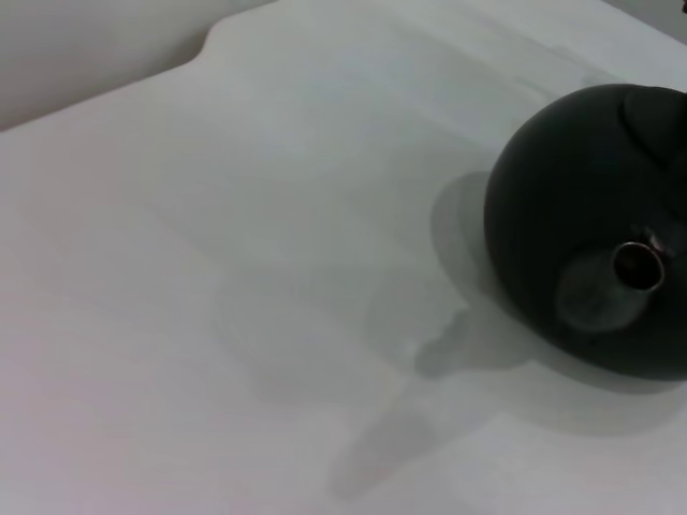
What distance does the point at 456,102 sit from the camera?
0.408 metres

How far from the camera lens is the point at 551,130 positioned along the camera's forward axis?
26.3 centimetres

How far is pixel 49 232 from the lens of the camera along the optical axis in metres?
0.259

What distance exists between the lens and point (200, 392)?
22.7 cm

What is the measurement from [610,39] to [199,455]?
0.489 m

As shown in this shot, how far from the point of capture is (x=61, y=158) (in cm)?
28.9

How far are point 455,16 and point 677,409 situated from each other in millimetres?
328

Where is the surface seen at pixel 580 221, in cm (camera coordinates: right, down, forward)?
(8.8, -1.4, 23.7)

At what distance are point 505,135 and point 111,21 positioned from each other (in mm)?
228

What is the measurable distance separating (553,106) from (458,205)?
0.239 ft

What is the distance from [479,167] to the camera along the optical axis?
0.365m

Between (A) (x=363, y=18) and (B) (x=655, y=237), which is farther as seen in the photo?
(A) (x=363, y=18)

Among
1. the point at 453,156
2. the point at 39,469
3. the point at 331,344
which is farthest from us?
the point at 453,156

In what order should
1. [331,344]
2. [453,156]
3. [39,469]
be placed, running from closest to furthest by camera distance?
1. [39,469]
2. [331,344]
3. [453,156]

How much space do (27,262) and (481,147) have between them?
0.817ft

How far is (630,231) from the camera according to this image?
0.223 metres

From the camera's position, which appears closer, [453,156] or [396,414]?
[396,414]

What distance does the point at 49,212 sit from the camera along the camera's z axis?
26.6 cm

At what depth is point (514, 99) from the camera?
1.409ft

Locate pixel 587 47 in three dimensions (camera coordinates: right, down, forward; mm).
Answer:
(196, -166, 515)

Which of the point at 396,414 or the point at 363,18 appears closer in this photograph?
the point at 396,414

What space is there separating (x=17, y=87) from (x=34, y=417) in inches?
6.85

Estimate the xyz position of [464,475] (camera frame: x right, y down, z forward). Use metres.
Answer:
(0.045, 0.076, 0.230)
